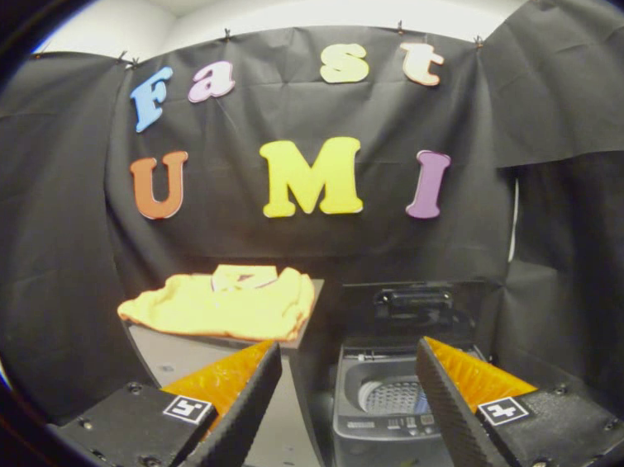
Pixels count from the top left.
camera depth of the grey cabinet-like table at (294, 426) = 16 in.
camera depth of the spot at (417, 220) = 38 in.
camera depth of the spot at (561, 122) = 17 in.
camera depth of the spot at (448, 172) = 36 in.
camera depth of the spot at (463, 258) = 37 in.
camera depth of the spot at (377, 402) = 23 in.
